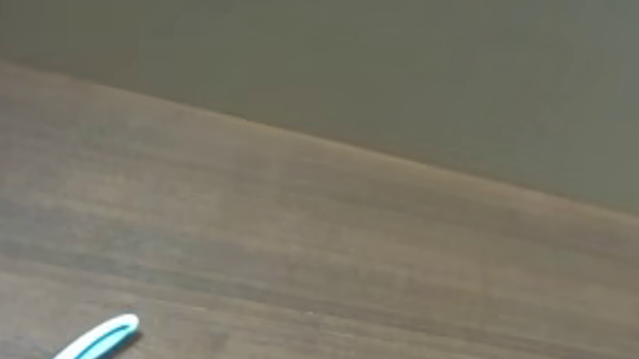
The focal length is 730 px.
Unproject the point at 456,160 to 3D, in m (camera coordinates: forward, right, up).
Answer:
(0.623, 0.119, 0.016)

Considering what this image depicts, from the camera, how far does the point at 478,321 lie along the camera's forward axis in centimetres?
43.1

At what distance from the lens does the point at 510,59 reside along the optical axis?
22.75 inches

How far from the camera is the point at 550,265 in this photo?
50.8 cm

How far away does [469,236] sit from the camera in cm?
52.6

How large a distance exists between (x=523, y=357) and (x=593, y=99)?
0.867 ft

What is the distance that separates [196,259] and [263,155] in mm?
160

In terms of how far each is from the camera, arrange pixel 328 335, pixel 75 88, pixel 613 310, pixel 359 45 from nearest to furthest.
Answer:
pixel 328 335 < pixel 613 310 < pixel 359 45 < pixel 75 88

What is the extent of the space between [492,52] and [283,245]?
24.1 cm

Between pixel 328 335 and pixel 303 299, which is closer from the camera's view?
pixel 328 335

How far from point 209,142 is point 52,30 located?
0.170 meters

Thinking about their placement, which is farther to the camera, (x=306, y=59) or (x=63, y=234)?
(x=306, y=59)

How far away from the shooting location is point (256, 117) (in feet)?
2.111

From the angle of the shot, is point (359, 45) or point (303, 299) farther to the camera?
point (359, 45)

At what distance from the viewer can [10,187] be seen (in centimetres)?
48.5

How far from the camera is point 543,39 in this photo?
56.6 cm

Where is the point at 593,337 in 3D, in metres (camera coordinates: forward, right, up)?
(0.434, 0.172, -0.099)

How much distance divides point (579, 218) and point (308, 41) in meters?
0.266

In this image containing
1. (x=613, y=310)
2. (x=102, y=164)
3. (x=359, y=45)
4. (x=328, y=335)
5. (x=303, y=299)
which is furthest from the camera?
(x=359, y=45)

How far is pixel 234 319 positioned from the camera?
0.399 m

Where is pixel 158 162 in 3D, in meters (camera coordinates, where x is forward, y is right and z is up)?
(0.546, -0.113, 0.011)

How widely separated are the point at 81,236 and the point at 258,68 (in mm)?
234

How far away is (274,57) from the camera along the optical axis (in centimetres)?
61.7
